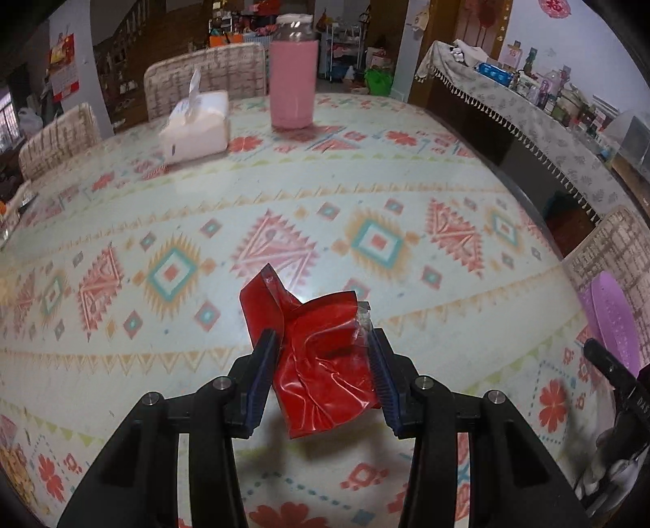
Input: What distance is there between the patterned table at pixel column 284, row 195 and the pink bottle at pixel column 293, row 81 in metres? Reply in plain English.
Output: The patterned table at pixel column 284, row 195 and the pink bottle at pixel column 293, row 81 are 0.185 m apart.
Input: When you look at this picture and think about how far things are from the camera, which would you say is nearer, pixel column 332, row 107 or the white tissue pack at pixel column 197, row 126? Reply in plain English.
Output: Between pixel column 332, row 107 and the white tissue pack at pixel column 197, row 126, the one that comes first in depth is the white tissue pack at pixel column 197, row 126.
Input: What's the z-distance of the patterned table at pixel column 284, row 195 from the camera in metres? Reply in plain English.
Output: Seen from the camera, the patterned table at pixel column 284, row 195 lies at a depth of 0.248 m.
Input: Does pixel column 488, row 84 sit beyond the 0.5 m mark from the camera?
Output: yes
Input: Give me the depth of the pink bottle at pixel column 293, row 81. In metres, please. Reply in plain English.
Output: The pink bottle at pixel column 293, row 81 has a depth from the camera of 0.272 m.
